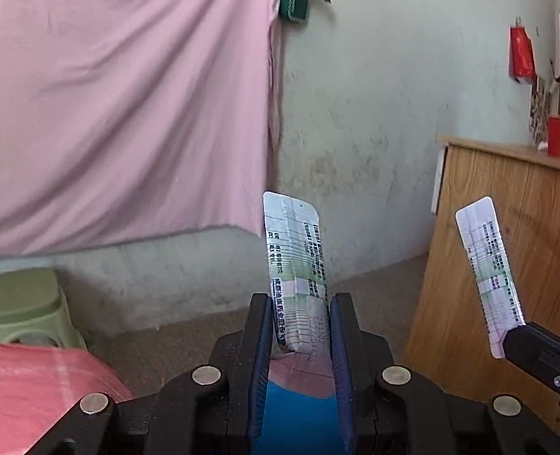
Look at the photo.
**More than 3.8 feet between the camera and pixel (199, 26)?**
no

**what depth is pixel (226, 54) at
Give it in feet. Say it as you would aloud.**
three feet

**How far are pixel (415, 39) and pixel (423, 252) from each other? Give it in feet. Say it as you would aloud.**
four feet

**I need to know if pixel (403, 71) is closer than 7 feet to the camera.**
yes

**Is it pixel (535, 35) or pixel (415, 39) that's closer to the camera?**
pixel (415, 39)

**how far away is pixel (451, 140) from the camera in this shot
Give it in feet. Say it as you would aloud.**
two feet

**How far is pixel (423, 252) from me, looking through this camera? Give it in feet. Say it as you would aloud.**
six feet

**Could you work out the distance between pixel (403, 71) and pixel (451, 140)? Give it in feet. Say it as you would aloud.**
three feet

